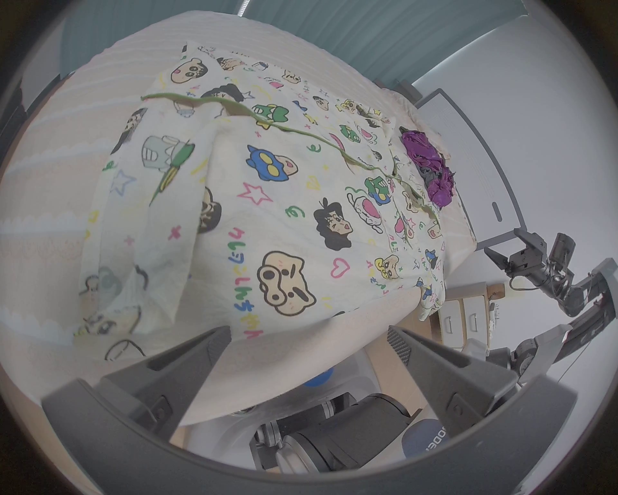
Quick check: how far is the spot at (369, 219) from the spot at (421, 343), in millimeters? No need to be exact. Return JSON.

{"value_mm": 159}

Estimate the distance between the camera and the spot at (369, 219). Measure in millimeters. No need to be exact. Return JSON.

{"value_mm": 198}

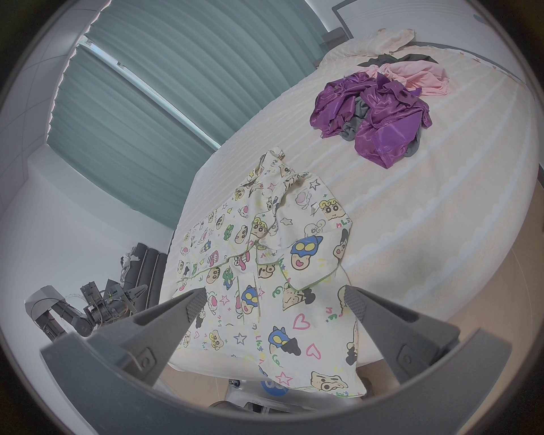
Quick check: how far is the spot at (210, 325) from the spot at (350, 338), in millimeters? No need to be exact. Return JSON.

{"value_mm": 281}

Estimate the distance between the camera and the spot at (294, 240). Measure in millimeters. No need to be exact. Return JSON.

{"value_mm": 242}

